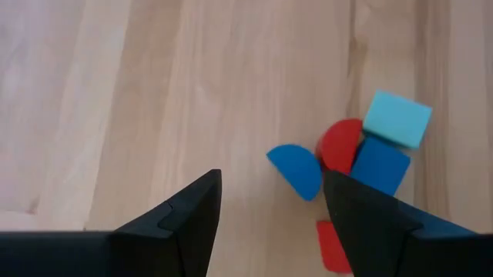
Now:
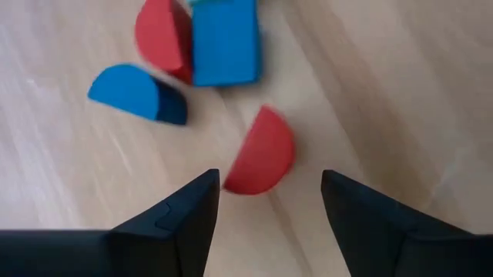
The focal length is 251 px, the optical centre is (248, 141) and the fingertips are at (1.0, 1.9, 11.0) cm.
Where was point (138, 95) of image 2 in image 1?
[301, 171]
